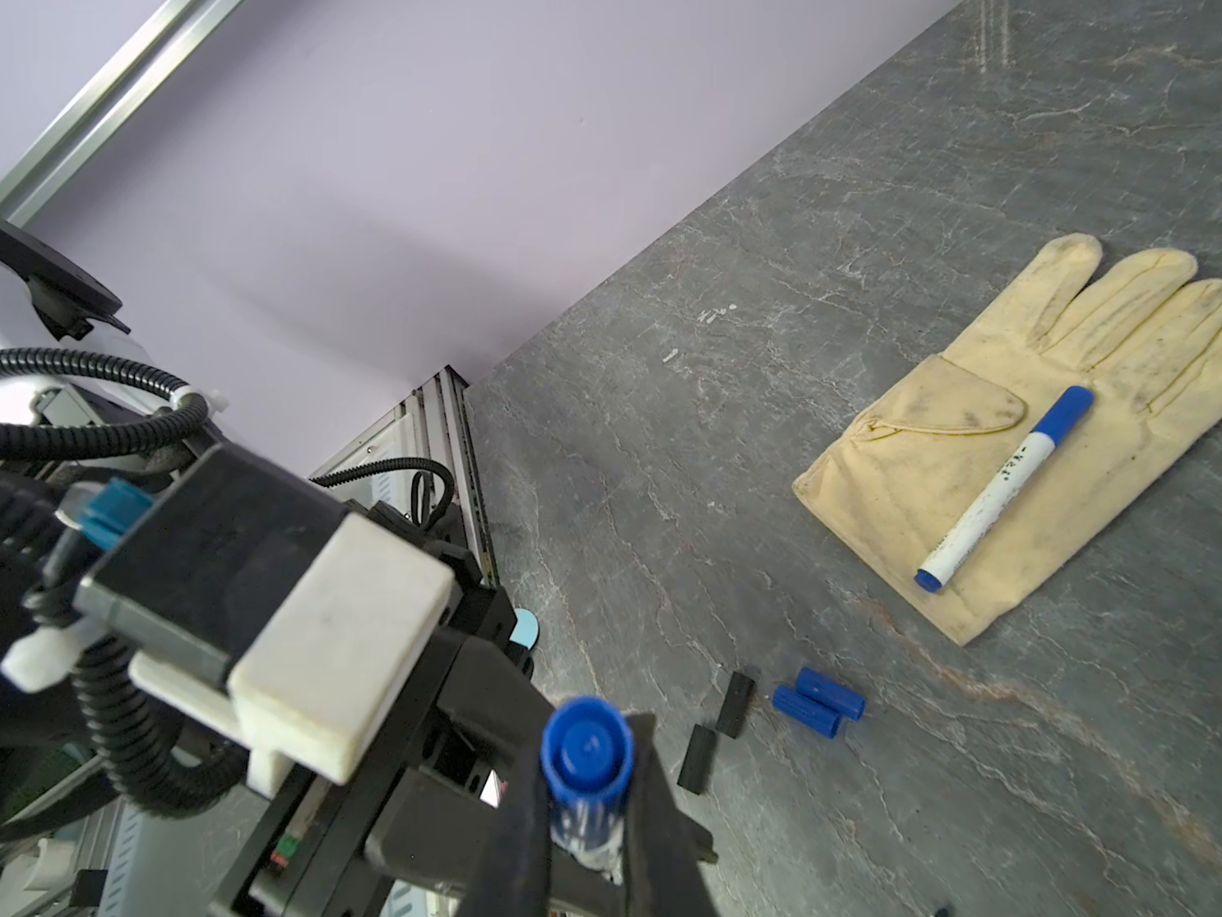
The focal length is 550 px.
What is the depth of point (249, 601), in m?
0.082
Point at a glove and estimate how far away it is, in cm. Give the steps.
Pixel: (1149, 338)
Endpoints: (963, 332), (1122, 508)
Size in pixels = sqrt((1122 - 963)**2 + (508 - 332)**2) = 237 px
True size ~ 13.5 cm
Distance from the camera = focal length * true size / size in pixels = 550 * 13.5 / 237 = 31.3 cm
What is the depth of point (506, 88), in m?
0.536
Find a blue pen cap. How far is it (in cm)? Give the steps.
Pixel: (590, 746)
Endpoints: (543, 773), (631, 773)
Size in pixels = 631 - 543 = 88 px
True size ~ 1.2 cm
Distance from the camera = focal length * true size / size in pixels = 550 * 1.2 / 88 = 7.5 cm
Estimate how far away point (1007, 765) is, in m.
0.263
